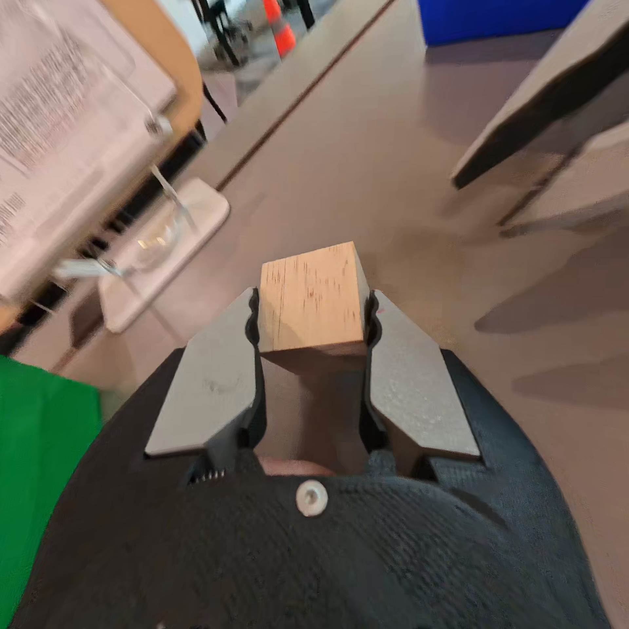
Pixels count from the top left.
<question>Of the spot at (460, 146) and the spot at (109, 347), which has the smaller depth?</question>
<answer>the spot at (460, 146)</answer>
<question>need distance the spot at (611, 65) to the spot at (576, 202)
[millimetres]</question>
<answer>47mm</answer>
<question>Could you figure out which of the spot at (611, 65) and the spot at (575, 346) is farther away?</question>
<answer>the spot at (575, 346)</answer>
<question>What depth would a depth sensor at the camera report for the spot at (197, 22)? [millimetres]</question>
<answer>4714mm</answer>
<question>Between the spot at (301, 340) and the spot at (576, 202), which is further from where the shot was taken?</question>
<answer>the spot at (301, 340)</answer>
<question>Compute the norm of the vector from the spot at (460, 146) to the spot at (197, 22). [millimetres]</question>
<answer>7147mm</answer>
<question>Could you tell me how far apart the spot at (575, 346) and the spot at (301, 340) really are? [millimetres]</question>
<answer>132mm</answer>
